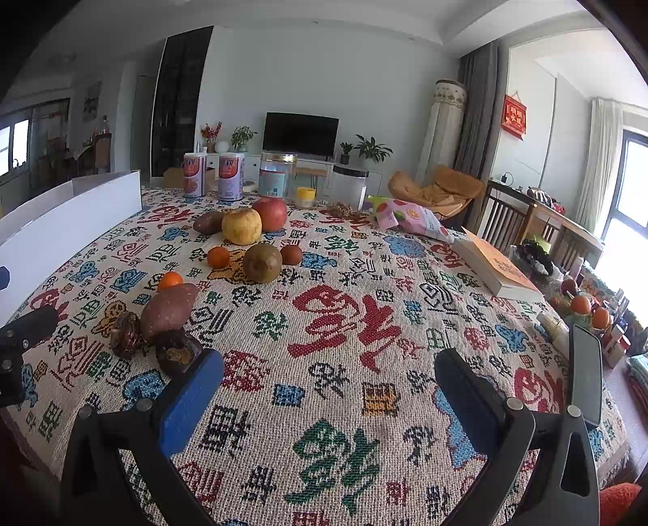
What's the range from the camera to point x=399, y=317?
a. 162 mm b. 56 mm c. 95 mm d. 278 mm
d.
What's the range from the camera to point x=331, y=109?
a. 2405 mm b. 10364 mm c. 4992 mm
a.
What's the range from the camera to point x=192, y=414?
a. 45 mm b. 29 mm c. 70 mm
c.
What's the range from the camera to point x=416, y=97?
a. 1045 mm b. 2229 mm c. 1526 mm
b.
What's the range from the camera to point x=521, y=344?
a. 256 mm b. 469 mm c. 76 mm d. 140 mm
a.
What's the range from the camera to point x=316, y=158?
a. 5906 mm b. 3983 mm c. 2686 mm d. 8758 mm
c.
